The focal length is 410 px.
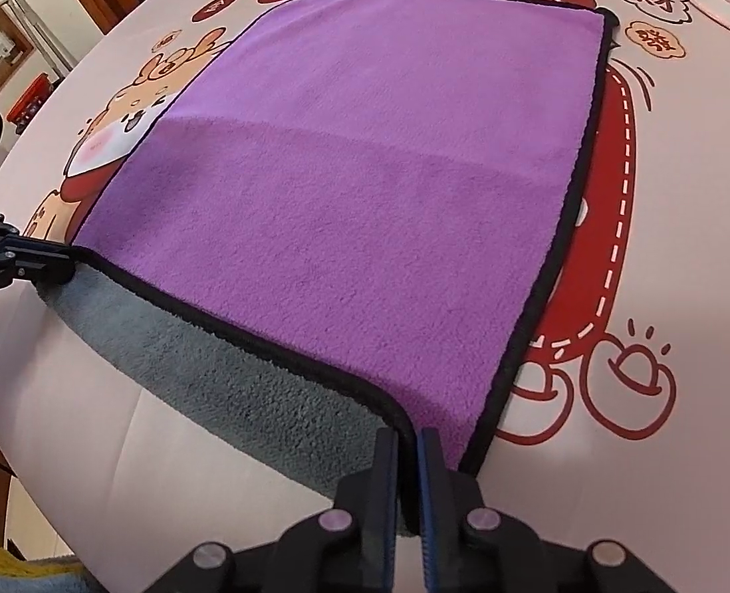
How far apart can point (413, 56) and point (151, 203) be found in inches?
7.21

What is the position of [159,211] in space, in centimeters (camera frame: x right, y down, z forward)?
(-12.3, -5.3, 21.8)

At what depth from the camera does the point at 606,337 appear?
138 millimetres

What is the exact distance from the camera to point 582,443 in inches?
4.96

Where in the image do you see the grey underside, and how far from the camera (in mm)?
[243,382], 146 mm

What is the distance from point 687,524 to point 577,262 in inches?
4.71

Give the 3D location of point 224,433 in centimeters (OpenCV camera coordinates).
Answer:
(-5.9, 5.4, 15.3)

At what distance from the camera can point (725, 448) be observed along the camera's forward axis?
0.350 ft

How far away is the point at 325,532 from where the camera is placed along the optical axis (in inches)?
2.71

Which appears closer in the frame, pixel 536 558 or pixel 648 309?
pixel 536 558

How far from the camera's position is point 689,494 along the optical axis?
105 millimetres

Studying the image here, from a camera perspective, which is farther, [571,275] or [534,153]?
[534,153]

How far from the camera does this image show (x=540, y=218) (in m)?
0.160

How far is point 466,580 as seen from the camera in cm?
5.8

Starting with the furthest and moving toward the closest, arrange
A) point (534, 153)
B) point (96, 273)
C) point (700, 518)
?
point (96, 273) > point (534, 153) > point (700, 518)

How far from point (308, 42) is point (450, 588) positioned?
31.4cm

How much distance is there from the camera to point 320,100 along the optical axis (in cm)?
22.1

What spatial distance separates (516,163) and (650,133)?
0.089 m
